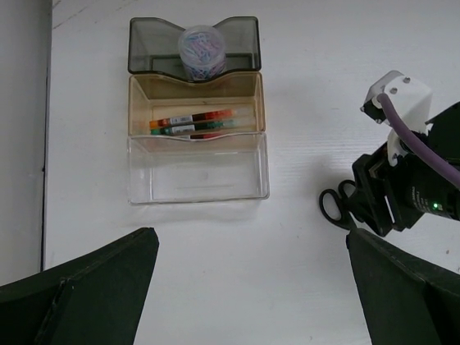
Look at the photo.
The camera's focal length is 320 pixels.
width of the small round cylinder? Report lengths in meters. A rough figure will do. Number only.
0.06
Camera distance of the container? Report lengths in meters. A rough figure will do. Number only.
0.43
The small round cylinder — depth? Report lengths in meters. A rough figure will do. Number only.
0.41
